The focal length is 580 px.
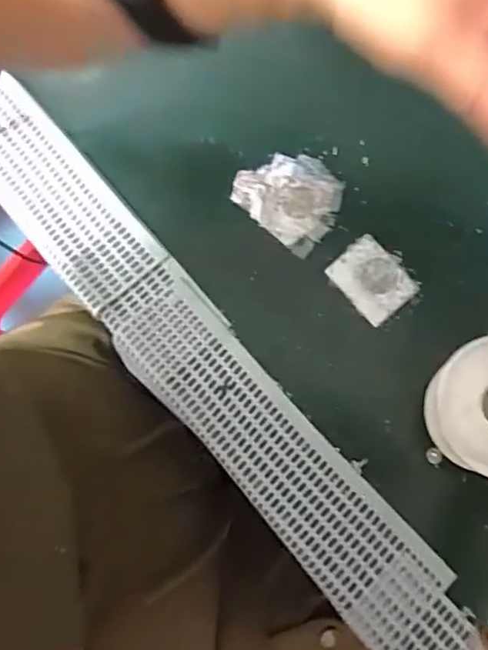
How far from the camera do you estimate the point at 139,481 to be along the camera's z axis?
0.391m

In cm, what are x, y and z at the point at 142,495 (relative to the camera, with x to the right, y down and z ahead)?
(-5.5, 10.1, 38.8)

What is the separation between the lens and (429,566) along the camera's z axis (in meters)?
0.299

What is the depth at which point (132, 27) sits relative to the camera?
26.6 centimetres

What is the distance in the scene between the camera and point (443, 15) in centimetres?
16.4

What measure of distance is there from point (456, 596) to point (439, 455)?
69mm

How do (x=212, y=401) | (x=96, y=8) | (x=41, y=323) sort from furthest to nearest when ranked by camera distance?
(x=41, y=323)
(x=212, y=401)
(x=96, y=8)

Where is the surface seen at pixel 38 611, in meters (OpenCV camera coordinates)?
(-0.069, 0.102, 0.242)

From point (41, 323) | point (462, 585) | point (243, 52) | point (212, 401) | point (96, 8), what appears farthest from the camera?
point (41, 323)

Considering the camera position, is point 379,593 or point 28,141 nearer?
point 379,593

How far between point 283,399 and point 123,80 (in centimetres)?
24.3

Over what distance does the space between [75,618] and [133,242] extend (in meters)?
0.199

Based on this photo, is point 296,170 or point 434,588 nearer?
point 434,588

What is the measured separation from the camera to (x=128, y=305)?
0.364 metres

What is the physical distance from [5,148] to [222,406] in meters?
0.220

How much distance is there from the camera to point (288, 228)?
34.9cm

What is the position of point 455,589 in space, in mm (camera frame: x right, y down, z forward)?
(111, 135, 292)

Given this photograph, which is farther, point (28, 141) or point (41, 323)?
point (41, 323)

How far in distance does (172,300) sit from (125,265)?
0.122 feet

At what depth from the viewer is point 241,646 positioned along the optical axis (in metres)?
0.435

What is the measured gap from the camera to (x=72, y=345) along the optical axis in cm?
47.4

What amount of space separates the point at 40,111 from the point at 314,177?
0.186 m

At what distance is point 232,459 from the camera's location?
1.087 ft
